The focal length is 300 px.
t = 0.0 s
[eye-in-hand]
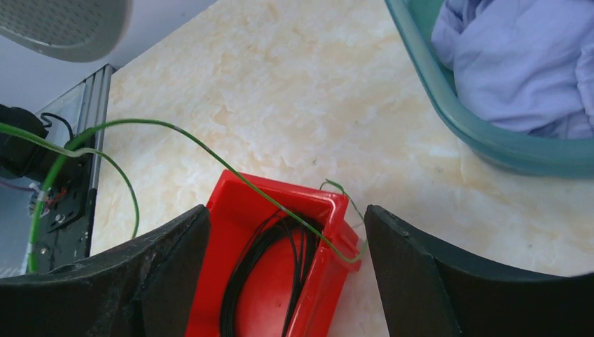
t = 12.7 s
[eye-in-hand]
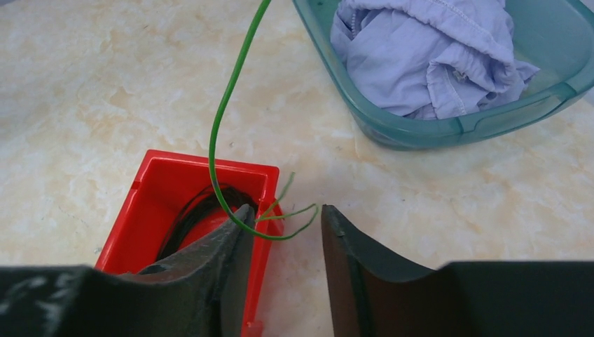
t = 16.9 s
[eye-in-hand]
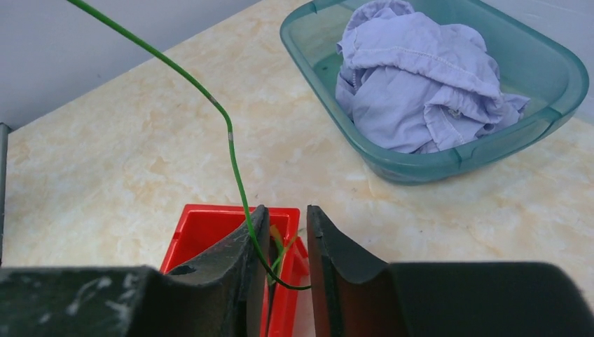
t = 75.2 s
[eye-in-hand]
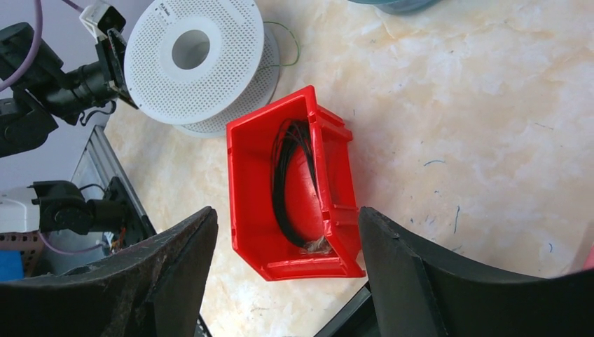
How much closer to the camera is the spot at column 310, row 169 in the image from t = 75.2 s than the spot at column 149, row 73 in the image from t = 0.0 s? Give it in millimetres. 317 millimetres
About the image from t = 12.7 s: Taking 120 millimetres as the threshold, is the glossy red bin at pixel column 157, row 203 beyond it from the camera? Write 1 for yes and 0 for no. 1
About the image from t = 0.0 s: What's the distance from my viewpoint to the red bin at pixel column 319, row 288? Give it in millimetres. 191 millimetres
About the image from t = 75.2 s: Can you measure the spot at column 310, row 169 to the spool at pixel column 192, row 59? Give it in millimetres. 259 millimetres
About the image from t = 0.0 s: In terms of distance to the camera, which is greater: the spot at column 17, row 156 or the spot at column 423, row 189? the spot at column 17, row 156
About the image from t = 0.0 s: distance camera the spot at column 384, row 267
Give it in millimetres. 121 millimetres
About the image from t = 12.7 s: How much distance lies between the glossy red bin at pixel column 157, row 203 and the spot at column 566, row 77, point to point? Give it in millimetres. 394 millimetres
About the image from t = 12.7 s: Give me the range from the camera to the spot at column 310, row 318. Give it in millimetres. 266 millimetres
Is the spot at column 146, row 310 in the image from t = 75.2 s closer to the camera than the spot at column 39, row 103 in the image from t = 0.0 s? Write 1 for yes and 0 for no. 1
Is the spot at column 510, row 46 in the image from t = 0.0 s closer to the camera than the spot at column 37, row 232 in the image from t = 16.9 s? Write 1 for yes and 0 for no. 1
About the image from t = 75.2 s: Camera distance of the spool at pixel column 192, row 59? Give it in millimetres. 414 millimetres
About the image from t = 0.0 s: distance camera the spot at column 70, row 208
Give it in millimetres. 466 millimetres
